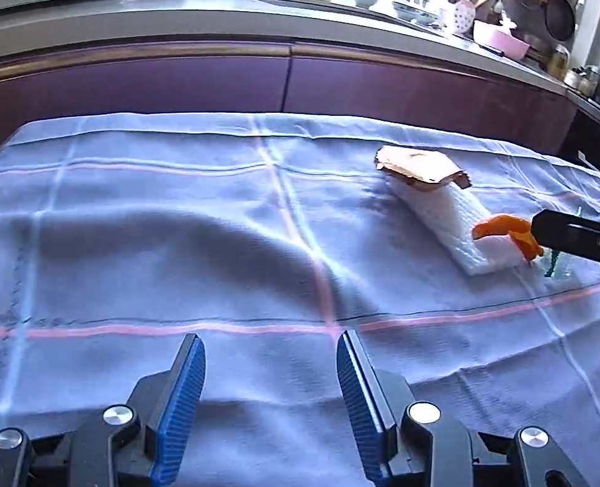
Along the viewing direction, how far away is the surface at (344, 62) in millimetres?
664

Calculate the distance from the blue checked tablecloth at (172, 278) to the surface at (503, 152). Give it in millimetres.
452

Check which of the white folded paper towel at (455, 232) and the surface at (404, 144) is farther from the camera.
surface at (404, 144)

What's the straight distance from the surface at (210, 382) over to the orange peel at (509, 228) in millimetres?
250

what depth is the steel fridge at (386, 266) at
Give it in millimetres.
Not in the image

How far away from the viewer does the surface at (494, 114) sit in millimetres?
1064

